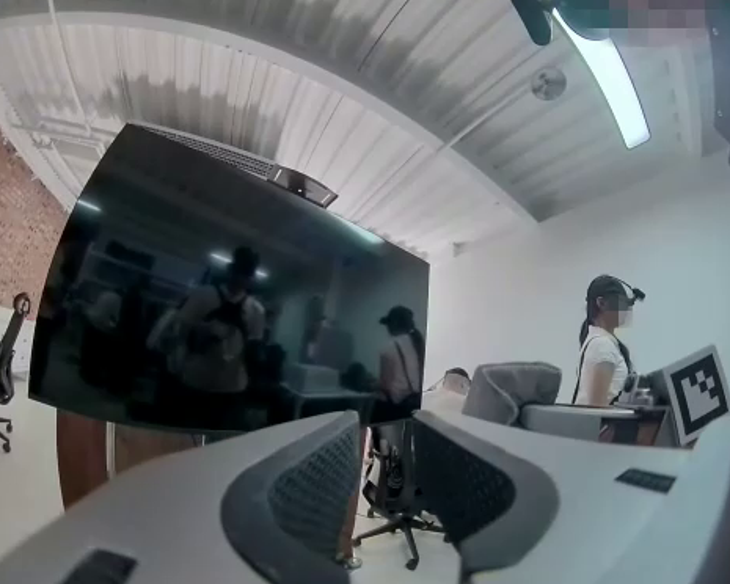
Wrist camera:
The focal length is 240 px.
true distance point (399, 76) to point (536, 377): 217 centimetres.
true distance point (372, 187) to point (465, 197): 117 centimetres.
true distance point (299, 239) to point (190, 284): 41 centimetres.
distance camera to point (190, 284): 65 centimetres.
